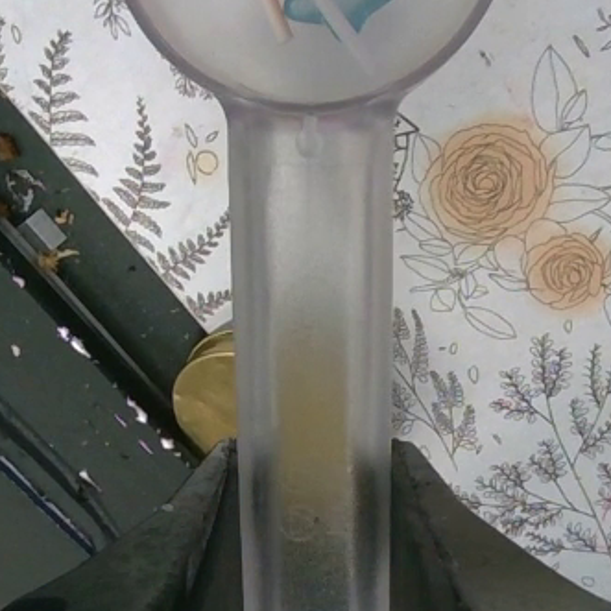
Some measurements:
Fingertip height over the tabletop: 13.1 centimeters
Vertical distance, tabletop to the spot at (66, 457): 0.0 centimeters
